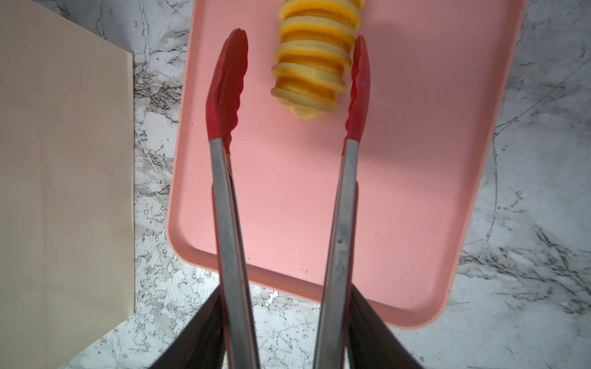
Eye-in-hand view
If the fingertips moved straight toward the large ridged roll at (319, 27) and could travel 100 mm, would they reach it? (Y/N)
Answer:
N
in the photo, which way should the gripper shift sideways to get out of the way of the pink tray at (440, 46)?
Answer:
left
